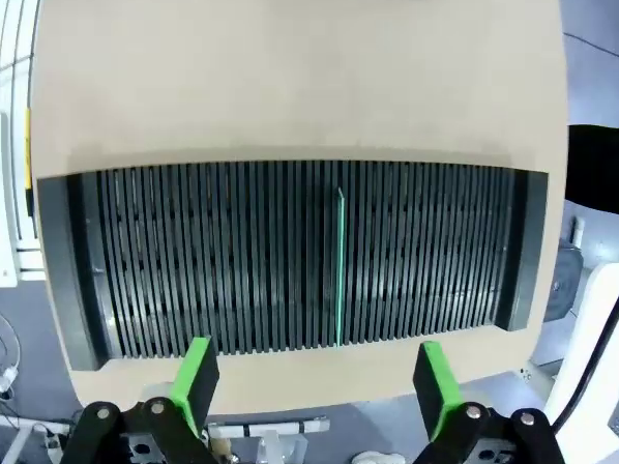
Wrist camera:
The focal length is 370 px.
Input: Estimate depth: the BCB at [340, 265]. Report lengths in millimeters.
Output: 318 millimeters or so.
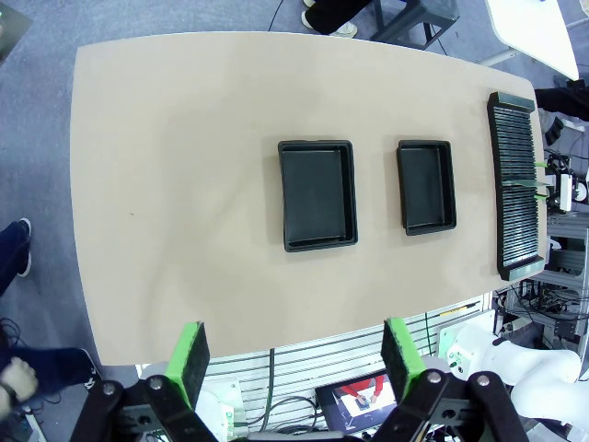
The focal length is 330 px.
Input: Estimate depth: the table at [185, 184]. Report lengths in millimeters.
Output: 538 millimeters or so.
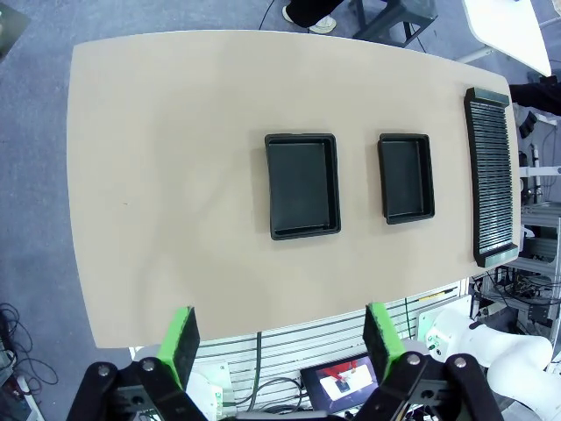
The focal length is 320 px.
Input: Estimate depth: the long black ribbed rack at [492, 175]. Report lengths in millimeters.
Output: 732 millimeters or so.
